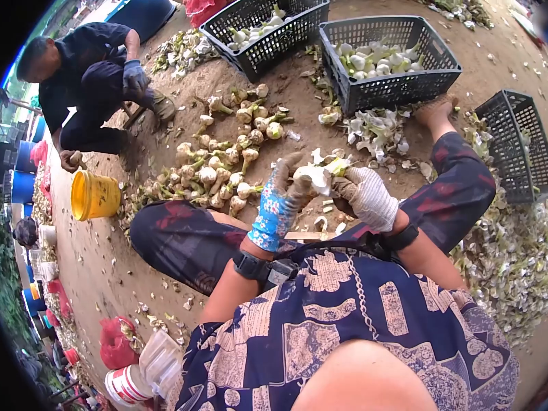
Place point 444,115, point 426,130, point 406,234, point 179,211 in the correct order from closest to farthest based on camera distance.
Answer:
point 406,234 < point 179,211 < point 444,115 < point 426,130

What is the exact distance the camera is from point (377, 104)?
606 millimetres

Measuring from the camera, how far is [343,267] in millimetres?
282

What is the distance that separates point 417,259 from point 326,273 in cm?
15.1

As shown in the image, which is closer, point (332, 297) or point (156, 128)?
point (332, 297)

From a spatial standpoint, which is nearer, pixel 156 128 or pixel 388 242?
pixel 388 242

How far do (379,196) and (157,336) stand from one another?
1.210 m

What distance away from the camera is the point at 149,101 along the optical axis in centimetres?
71.8

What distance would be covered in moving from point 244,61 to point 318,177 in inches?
23.12

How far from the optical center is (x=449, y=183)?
1.152 feet

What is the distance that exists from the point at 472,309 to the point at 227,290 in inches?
13.94

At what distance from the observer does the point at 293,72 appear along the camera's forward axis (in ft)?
2.373

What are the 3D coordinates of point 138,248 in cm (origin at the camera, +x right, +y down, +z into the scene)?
(-24.7, 7.4, 31.8)

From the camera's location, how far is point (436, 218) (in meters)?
0.339

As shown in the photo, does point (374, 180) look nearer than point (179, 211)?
Yes

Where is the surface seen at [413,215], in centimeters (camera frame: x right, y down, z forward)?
(29.7, 2.1, 37.9)

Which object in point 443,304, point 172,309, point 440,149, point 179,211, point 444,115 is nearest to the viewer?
point 443,304

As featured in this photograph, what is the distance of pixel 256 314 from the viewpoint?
0.227 metres

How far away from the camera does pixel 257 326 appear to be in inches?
8.10

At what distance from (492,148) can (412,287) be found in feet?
2.557

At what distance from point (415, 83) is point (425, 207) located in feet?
1.437

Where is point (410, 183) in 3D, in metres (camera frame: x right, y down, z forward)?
(0.463, -0.079, 0.606)

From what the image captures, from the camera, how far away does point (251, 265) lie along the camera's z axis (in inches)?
11.96
